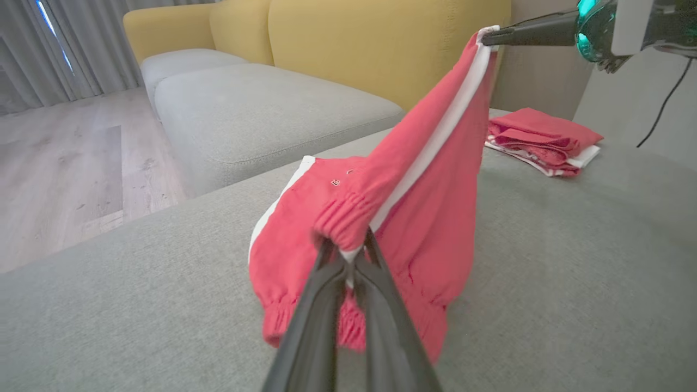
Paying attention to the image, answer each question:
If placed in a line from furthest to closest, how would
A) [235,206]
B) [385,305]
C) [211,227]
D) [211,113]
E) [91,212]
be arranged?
[91,212]
[211,113]
[235,206]
[211,227]
[385,305]

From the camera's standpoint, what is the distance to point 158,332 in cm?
19.2

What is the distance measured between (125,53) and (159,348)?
3.558 meters

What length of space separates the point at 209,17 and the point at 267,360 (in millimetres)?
2725

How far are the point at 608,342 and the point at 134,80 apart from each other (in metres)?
3.764

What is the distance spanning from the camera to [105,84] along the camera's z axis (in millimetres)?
2563

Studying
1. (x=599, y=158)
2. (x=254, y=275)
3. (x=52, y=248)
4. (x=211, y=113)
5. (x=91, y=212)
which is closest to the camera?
(x=254, y=275)

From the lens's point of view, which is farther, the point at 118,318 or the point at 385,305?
the point at 118,318

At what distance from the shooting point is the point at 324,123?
0.629m

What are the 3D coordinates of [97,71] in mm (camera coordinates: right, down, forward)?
(-2456, -1339, 2476)

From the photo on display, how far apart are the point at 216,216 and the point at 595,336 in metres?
0.369

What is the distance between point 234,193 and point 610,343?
15.89 inches

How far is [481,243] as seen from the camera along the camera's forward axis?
9.93 inches

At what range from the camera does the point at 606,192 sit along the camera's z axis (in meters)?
0.326

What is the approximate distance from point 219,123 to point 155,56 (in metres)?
1.981

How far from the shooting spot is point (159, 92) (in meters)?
1.087

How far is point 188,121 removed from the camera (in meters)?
0.711

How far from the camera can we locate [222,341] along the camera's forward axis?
0.185 m

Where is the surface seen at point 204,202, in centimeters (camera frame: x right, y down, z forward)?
(-18.6, -0.7, 34.3)

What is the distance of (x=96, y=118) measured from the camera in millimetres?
1923

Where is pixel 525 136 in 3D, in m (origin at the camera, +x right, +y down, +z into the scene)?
(0.248, -0.100, 0.367)

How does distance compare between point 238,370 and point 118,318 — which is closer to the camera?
point 238,370

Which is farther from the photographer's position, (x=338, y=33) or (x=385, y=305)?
(x=338, y=33)
